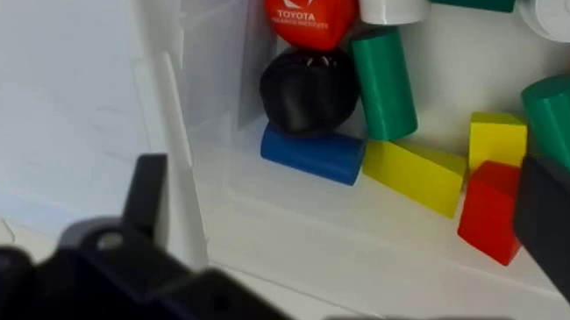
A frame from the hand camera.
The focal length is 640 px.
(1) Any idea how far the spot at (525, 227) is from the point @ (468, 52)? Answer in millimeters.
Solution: 229
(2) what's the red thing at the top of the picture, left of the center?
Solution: it's a red rounded object with white toyota lettering on it.
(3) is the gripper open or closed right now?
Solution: it's open, with its black fingers spread far apart.
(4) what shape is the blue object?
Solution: it's a cylinder.
